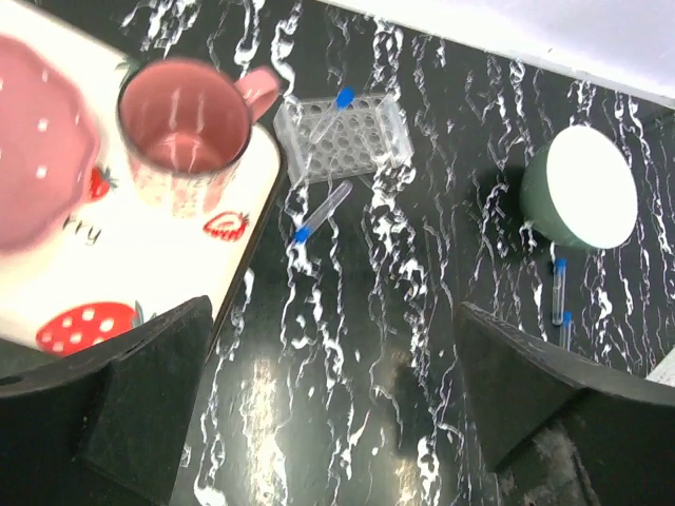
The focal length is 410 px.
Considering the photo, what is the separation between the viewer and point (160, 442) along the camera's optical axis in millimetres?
106

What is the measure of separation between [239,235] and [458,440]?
320 millimetres

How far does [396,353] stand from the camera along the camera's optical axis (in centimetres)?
43.8

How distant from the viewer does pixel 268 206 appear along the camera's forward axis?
407 mm

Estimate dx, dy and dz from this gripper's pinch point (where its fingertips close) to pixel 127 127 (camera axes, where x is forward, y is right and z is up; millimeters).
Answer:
(119, -138, 105)

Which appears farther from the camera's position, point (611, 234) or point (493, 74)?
point (493, 74)

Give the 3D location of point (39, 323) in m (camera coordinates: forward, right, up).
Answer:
(0.318, -0.234, -0.052)

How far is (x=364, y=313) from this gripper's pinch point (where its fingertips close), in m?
0.287

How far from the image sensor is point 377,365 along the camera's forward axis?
427 millimetres

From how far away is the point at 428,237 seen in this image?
0.481m

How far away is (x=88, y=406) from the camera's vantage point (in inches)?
2.92

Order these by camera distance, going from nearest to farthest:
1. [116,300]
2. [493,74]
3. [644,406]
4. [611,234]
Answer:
[644,406]
[116,300]
[611,234]
[493,74]

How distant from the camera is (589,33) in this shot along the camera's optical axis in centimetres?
58.6

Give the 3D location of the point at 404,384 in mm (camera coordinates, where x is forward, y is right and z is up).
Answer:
(435, 69, -135)

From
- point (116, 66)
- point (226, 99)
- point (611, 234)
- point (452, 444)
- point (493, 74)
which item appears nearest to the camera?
point (226, 99)

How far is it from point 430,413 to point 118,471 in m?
0.403

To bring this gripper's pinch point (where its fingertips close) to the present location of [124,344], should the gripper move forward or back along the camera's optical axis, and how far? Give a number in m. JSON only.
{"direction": "back", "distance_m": 0.051}

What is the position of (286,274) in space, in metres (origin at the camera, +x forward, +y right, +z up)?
(0.409, -0.052, -0.018)

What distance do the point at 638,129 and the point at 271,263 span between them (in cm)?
66.9

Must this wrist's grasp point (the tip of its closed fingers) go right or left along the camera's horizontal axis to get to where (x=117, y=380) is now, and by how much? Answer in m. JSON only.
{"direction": "left", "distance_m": 0.044}

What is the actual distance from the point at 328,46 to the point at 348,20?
0.051 m

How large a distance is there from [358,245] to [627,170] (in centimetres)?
37.3

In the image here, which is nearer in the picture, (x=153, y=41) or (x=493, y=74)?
(x=153, y=41)

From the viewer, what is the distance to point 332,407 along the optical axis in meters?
0.401

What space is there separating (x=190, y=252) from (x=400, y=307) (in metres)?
0.224

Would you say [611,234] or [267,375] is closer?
[267,375]

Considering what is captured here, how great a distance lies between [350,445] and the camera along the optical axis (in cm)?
40.1
